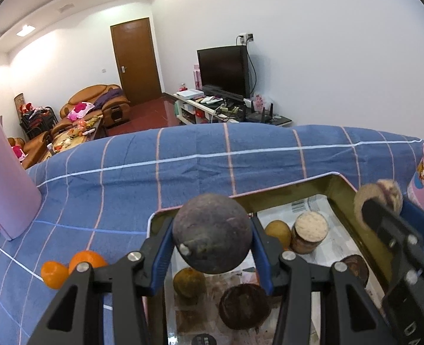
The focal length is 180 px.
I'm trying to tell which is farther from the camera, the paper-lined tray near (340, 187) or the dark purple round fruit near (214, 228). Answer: the paper-lined tray
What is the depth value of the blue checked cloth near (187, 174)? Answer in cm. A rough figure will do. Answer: 21 centimeters
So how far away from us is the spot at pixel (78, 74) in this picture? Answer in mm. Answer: 2651 millimeters
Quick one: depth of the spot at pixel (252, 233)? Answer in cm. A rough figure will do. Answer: 10 centimeters
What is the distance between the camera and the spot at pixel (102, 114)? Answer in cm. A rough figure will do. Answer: 253 centimeters
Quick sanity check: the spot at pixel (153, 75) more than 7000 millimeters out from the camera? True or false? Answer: false
